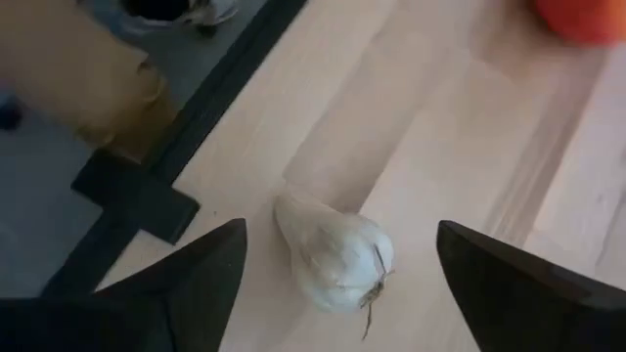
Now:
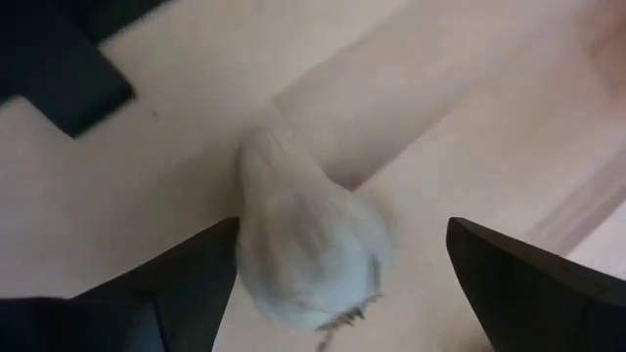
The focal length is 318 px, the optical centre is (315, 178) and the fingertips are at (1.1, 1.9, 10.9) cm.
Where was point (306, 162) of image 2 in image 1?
[316, 204]
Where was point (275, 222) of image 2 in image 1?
[309, 247]
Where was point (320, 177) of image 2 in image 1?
[328, 210]
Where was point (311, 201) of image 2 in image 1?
[324, 226]
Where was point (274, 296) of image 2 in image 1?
[321, 289]
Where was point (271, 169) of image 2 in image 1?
[296, 217]
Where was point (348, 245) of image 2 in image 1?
[355, 243]
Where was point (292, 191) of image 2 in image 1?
[313, 225]
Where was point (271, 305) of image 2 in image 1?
[321, 295]
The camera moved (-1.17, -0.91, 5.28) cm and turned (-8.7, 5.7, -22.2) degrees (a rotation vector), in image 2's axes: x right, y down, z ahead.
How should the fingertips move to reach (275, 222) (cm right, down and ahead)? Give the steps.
Same point in image 1: (309, 247)
Lens distortion: small
With the camera's turn undone = (309, 247) rotated by (8.7, -5.7, 22.2) degrees = (262, 186)
Parallax in y = 186 - 222 = -36 px
Pixels from centre = 186 - 178 = 8 px
Depth = (focal length · move down - pixels from centre · move ahead) / parallax = (318 · (-0.91) - 8 · 5.28) / (-36) = (-289.38 - 42.24) / (-36) = -331.62 / (-36) = 9.2 cm
Right of the camera = (x - centre x) · depth / focal length = (275 - 315) · 9.2 / 318 = -1.2 cm
Down from the camera = (y - centre y) · depth / focal length = (222 - 178) · 9.2 / 318 = 1.3 cm
From the fingertips = (right, down, depth) - fingertips = (-1.2, 1.3, 9.2) - (1.1, 1.9, 10.9) = (-2.3, -0.6, -1.7) cm
Between the fingers? maybe
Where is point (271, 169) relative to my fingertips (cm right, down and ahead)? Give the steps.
Same point in image 1: (296, 217)
Lens distortion: small
With the camera's turn undone = (296, 217) rotated by (8.7, -5.7, 22.2) degrees = (261, 154)
Parallax in y = 154 - 169 = -15 px
Pixels from centre = 154 - 178 = -24 px
Depth = (focal length · move down - pixels from centre · move ahead) / parallax = (318 · (-0.91) - (-24) · 5.28) / (-15) = (-289.38 - (-126.72)) / (-15) = -162.66 / (-15) = 10.8 cm
Right of the camera = (x - centre x) · depth / focal length = (271 - 315) · 10.8 / 318 = -1.5 cm
Down from the camera = (y - centre y) · depth / focal length = (169 - 178) · 10.8 / 318 = -0.3 cm
From the fingertips = (right, down, depth) - fingertips = (-1.5, -0.3, 10.8) - (1.1, 1.9, 10.9) = (-2.6, -2.2, -0.1) cm
Between the fingers? no
